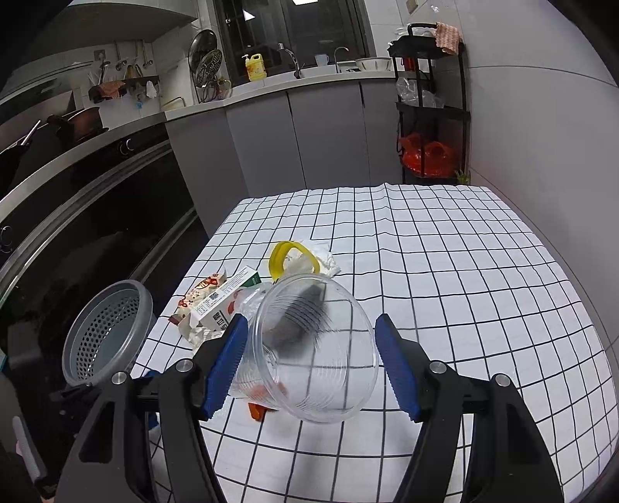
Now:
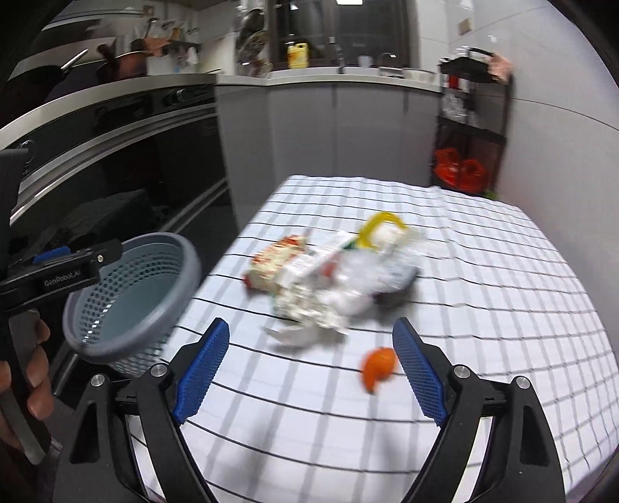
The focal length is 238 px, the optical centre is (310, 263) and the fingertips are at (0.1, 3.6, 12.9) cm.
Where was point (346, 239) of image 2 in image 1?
[249, 275]
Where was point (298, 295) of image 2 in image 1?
[202, 337]
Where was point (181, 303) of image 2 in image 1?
[139, 343]
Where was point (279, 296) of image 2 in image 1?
[189, 340]
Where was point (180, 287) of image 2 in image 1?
[135, 329]
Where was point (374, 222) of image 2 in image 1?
[278, 251]
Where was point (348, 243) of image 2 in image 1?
[249, 280]
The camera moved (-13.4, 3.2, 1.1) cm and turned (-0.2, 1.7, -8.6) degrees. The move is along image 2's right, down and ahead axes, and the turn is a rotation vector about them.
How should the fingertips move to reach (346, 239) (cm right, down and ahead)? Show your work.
Match in image 1: (249, 275)
Lens distortion: small
Without the rotation = (249, 275) rotated by (0.2, -1.7, 8.6) degrees = (240, 264)
Shift in x = 240 - 346 = -106 px
Pixels from centre = 240 - 310 = -70 px
Depth = (focal length * move right - pixels from centre * move ahead) / shift = (238 * (-13.4) - (-70) * 1.1) / (-106) = (-3189.2 - (-77)) / (-106) = -3112.2 / (-106) = 29.4 cm
Right of the camera = (x - centre x) * depth / focal length = (346 - 310) * 29.4 / 238 = 4.4 cm
Down from the camera = (y - centre y) * depth / focal length = (239 - 263) * 29.4 / 238 = -3.0 cm
From the fingertips = (right, down, depth) - fingertips = (4.4, -3.0, 29.4) - (0.1, 3.6, 12.9) = (4.3, -6.6, 16.5) cm
Between the fingers? no
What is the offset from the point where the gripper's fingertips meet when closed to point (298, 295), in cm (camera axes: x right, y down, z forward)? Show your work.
Match in image 1: (202, 337)
Lens distortion: too large to triangulate
Estimated depth: about 22.5 cm
Right of the camera = (x - centre x) * depth / focal length = (298 - 310) * 22.5 / 238 = -1.1 cm
Down from the camera = (y - centre y) * depth / focal length = (295 - 263) * 22.5 / 238 = 3.0 cm
From the fingertips = (right, down, depth) - fingertips = (-1.1, 3.0, 22.5) - (0.1, 3.6, 12.9) = (-1.2, -0.6, 9.6) cm
Between the fingers? no
